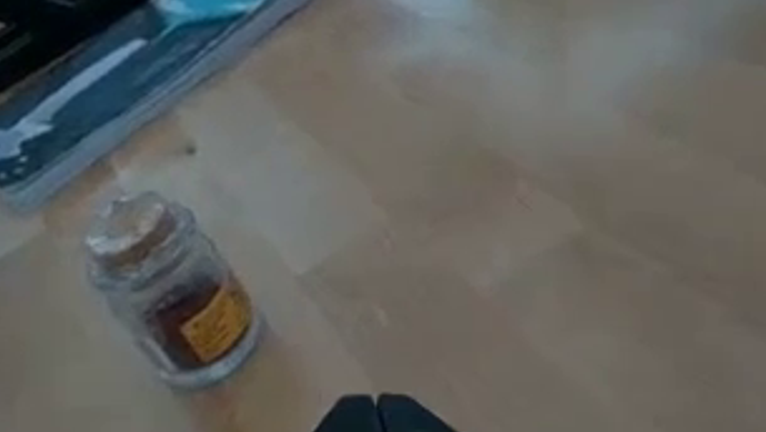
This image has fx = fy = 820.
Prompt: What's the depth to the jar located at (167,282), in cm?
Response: 25.5

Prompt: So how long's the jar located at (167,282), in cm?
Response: 6.8

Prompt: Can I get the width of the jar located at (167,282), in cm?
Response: 3.8

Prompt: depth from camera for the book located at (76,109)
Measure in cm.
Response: 47.8

